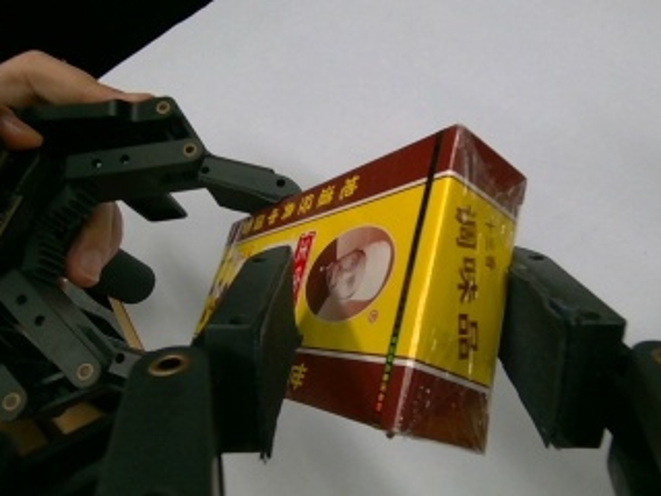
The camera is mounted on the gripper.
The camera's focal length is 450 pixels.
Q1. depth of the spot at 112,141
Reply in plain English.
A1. 0.170 m or so.

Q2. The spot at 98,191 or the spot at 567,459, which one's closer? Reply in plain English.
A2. The spot at 98,191 sits closer.

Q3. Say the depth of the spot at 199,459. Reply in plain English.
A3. It's 0.048 m away.

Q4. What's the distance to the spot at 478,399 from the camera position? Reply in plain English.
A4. Its depth is about 0.091 m.

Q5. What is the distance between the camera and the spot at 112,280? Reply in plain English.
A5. Approximately 0.235 m.

